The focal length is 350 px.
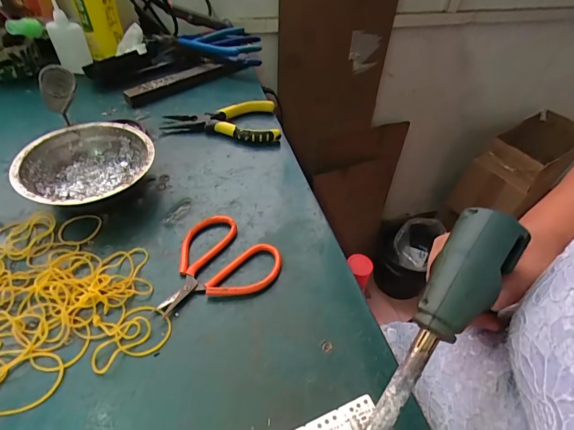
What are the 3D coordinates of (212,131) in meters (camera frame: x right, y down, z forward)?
(-0.094, -0.107, 0.453)

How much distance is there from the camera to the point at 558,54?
84.2cm

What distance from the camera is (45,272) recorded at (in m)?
0.299

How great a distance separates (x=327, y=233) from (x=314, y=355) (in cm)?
12.6

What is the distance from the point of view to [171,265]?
12.68 inches

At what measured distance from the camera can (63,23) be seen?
0.486 meters

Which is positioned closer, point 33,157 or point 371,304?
point 33,157

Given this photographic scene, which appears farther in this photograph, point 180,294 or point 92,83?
point 92,83

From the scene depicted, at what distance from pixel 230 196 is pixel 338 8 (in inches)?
15.09

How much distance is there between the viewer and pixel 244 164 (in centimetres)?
42.3

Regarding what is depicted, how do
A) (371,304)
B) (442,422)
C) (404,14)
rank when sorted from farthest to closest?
(371,304) → (404,14) → (442,422)

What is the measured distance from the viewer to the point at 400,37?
64.3 cm

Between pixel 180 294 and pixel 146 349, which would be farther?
pixel 180 294

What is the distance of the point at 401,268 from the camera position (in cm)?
100.9

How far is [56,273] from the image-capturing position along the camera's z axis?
0.975ft

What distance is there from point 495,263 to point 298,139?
65.0cm

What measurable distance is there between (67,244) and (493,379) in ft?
1.206

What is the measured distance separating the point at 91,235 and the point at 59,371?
0.129 metres

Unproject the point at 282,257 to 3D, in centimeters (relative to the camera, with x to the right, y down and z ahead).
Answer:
(-0.4, 4.0, 33.1)

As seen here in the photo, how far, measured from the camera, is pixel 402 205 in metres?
1.187

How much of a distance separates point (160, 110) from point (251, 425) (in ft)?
1.295

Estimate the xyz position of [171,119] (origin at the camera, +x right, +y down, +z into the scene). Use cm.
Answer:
(-14.9, -12.4, 46.2)

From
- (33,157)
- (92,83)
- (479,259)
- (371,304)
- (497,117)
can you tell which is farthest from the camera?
(371,304)
